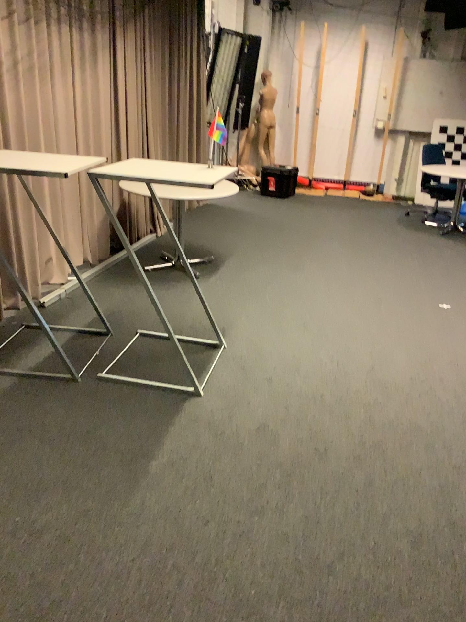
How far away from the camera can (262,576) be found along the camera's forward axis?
5.63ft

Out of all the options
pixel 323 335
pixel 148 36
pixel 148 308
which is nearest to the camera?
pixel 323 335

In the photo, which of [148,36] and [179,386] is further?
[148,36]

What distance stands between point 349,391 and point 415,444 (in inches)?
19.7

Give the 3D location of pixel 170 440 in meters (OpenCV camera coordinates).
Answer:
(-0.28, 0.62, 2.35)

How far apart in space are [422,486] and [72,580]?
1407mm

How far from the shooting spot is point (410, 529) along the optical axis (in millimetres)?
1938

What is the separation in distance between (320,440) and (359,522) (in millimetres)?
502

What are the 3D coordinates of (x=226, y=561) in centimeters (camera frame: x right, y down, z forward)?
(-2, 88, 176)

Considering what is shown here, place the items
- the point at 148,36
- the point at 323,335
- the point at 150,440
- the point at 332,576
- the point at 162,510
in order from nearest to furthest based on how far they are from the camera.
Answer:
the point at 332,576 → the point at 162,510 → the point at 150,440 → the point at 323,335 → the point at 148,36

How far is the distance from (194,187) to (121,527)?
107 inches

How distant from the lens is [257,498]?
2.05 meters

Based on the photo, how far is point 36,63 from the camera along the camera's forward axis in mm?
3328

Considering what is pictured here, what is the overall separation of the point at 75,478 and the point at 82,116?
2872 millimetres

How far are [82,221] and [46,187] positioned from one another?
48cm

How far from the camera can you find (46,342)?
9.94 ft

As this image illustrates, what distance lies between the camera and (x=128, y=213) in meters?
4.70

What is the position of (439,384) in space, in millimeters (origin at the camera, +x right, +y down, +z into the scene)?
(1189, 457, 2959)

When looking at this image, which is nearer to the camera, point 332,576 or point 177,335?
point 332,576

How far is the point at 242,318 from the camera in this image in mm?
3625

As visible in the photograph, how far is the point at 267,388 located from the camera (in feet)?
9.20

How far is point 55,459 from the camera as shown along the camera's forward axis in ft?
7.18

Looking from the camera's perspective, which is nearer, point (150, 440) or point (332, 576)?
point (332, 576)
